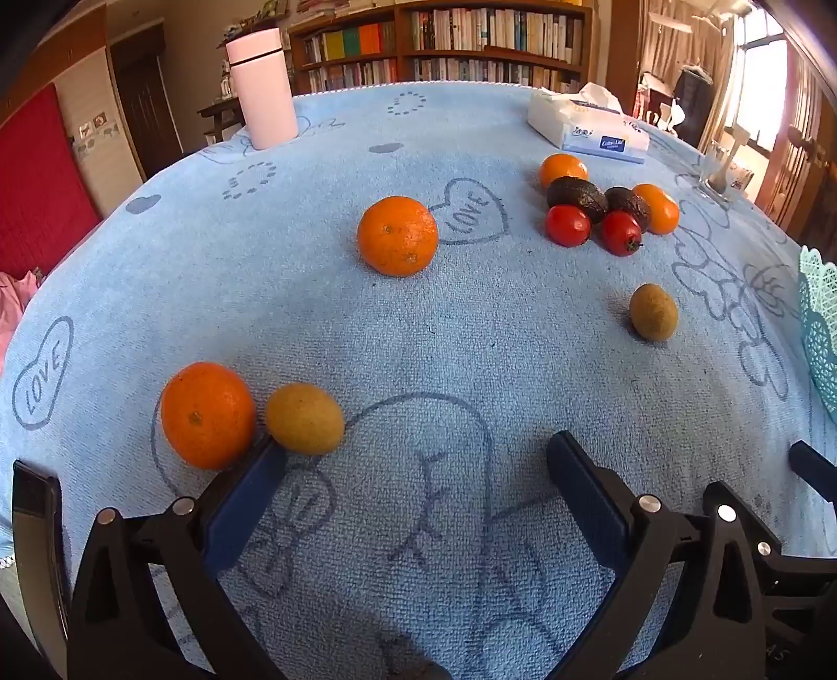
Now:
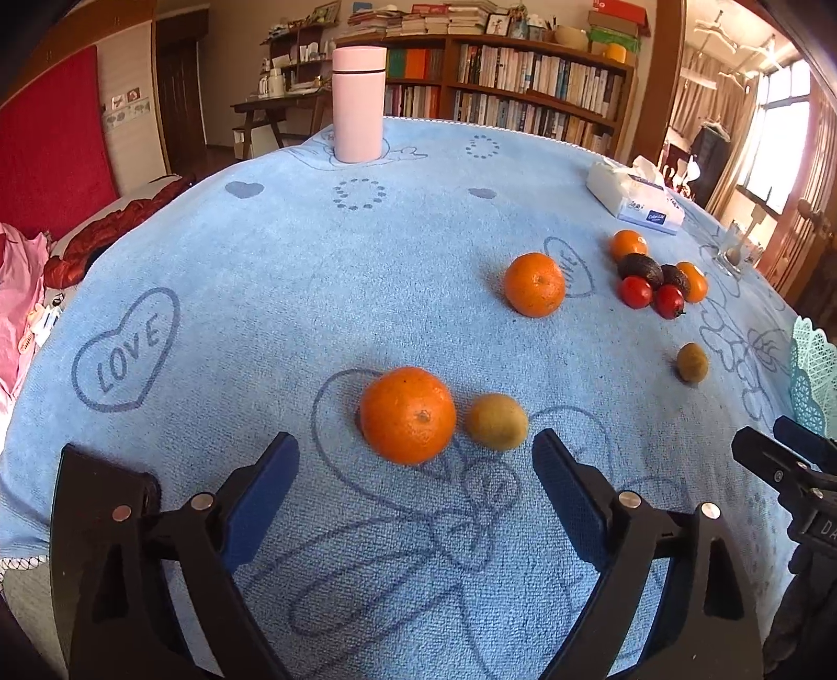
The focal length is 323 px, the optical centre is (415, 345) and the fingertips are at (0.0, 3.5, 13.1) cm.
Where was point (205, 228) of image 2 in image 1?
[100, 253]
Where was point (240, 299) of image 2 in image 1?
[117, 314]
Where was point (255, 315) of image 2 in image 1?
[126, 326]
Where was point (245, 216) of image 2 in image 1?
[136, 232]
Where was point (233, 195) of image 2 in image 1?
[130, 213]
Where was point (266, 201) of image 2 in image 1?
[158, 211]
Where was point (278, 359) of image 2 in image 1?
[136, 366]
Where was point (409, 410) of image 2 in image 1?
[183, 413]
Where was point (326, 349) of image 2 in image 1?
[174, 349]
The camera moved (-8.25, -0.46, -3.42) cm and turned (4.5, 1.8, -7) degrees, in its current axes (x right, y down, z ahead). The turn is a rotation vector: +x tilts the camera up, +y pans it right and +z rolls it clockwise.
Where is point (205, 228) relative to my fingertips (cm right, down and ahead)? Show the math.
Same point in image 1: (100, 253)
Lens distortion: too large to triangulate
Estimated depth ≈ 17.7 cm
Right of the camera ≈ -14.5 cm
Down from the camera ≈ -8.0 cm
From the fingertips = (right, down, depth) - fingertips = (-14.5, -8.0, 17.7) - (0.0, 3.5, 13.1) = (-14.5, -11.5, 4.6) cm
Between the fingers? no
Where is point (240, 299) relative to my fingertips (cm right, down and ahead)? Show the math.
Same point in image 1: (117, 314)
Lens distortion: too large to triangulate
Estimated depth ≈ 16.1 cm
Right of the camera ≈ -9.8 cm
Down from the camera ≈ -2.5 cm
From the fingertips = (right, down, depth) - fingertips = (-9.8, -2.5, 16.1) - (0.0, 3.5, 13.1) = (-9.8, -6.0, 3.0) cm
Between the fingers? no
